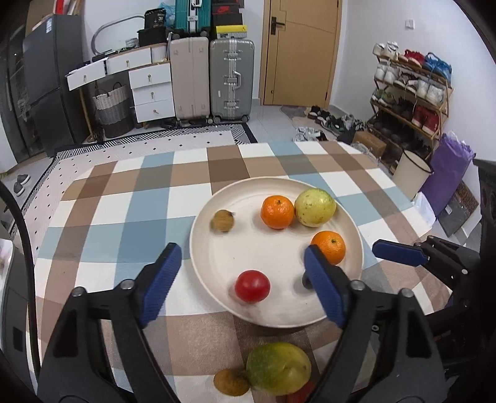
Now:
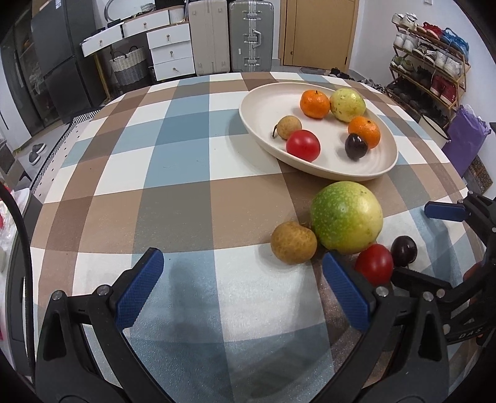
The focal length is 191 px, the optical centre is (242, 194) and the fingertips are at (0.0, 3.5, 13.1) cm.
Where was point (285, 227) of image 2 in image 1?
[222, 378]
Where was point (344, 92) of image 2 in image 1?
[311, 199]
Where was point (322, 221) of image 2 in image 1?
[255, 377]
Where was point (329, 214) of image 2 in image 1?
[261, 375]
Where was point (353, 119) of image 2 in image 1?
[317, 234]
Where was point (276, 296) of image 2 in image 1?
out of view
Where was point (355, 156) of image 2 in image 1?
[312, 288]
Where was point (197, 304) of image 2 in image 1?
out of view
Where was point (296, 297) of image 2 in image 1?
out of view
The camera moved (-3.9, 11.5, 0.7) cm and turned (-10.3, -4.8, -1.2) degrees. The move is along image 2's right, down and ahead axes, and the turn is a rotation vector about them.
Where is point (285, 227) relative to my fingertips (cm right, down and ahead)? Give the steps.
In image 1: (222, 378)
Lens distortion: too large to triangulate
Depth ≈ 12.9 cm
Right of the camera = (x - centre x) · depth / focal length = (285 - 242) · 12.9 / 191 = 2.9 cm
Down from the camera = (y - centre y) · depth / focal length = (227 - 194) · 12.9 / 191 = 2.2 cm
Offset = (right, down, depth) - fingertips = (2.9, 2.2, 12.9) - (0.0, 3.5, 13.1) = (2.9, -1.3, -0.2) cm
Between the fingers? maybe
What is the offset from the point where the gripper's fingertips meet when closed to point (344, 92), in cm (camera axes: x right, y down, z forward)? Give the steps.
In image 1: (311, 199)
Lens distortion: too large to triangulate
Depth ≈ 22.2 cm
Right of the camera ≈ 15.0 cm
Down from the camera ≈ -15.0 cm
Offset = (right, down, depth) - fingertips = (15.0, -15.0, 22.2) - (0.0, 3.5, 13.1) = (15.0, -18.5, 9.1) cm
Between the fingers? no
